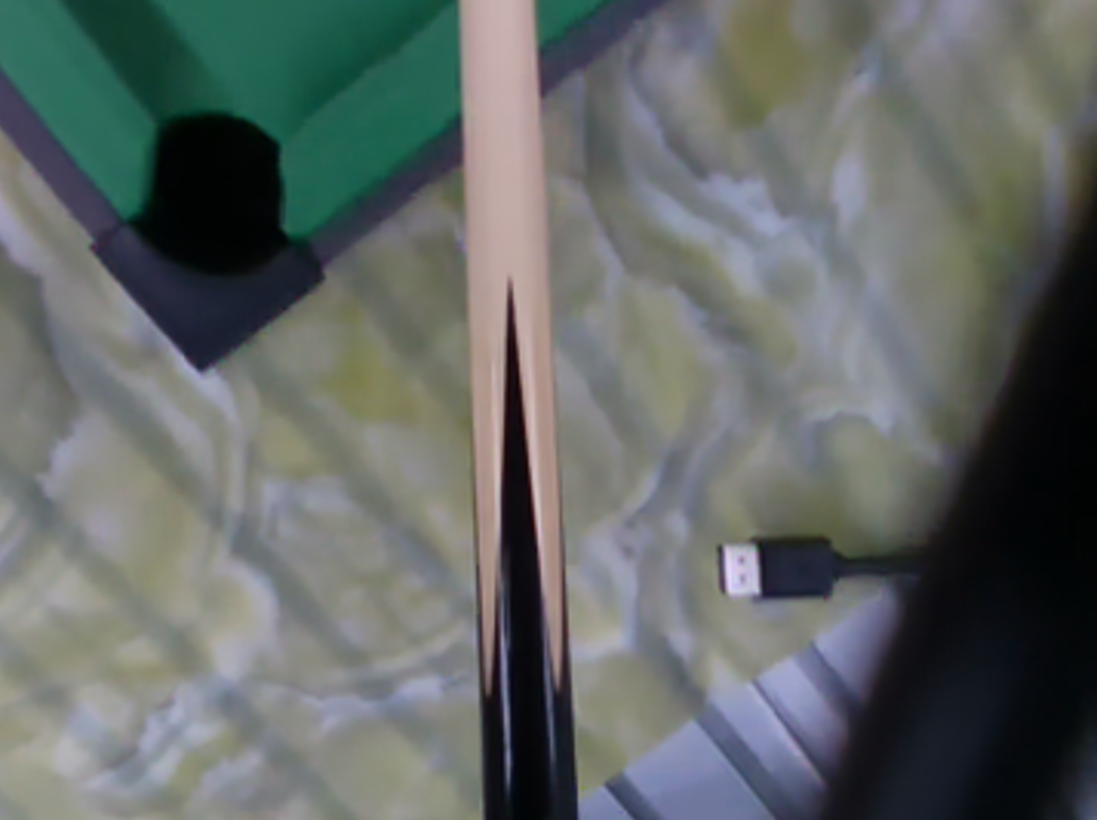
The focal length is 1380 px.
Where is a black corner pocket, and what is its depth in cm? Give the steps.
Pixel: (210, 219)
Edge pixels: (154, 174), (281, 212)
Span in pixels = √((281 - 154)² + (212 - 174)²) = 133 px
True span ≈ 3.0 cm
Depth = focal length · true span / span in pixels = 1380 · 3.0 / 133 = 31.1 cm
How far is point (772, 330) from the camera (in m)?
0.431
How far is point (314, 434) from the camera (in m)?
0.422
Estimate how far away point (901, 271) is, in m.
0.429
